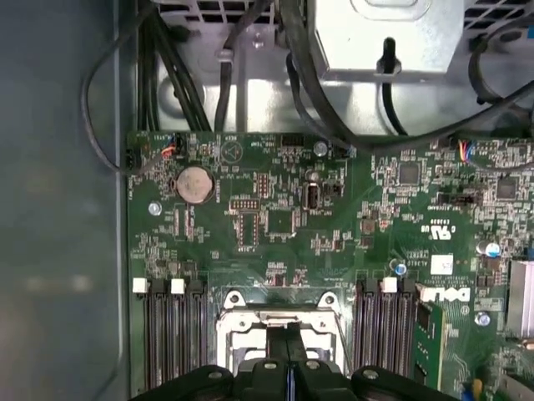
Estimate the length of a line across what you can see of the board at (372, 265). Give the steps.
Real size ≈ 22.5 cm
Endpoints: (128, 262), (507, 268)
Size in pixels = √((507 - 128)² + (268 - 262)²) = 379 px
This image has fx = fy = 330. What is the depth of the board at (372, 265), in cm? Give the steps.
Distance from the camera = focal length × real size / size in pixels = 330 × 22.5 / 379 = 19.6 cm
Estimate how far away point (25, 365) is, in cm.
11.4
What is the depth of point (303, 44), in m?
0.116
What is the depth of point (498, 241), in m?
0.194
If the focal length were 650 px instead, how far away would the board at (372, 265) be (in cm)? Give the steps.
Distance from the camera = focal length × real size / size in pixels = 650 × 22.5 / 379 = 38.6 cm
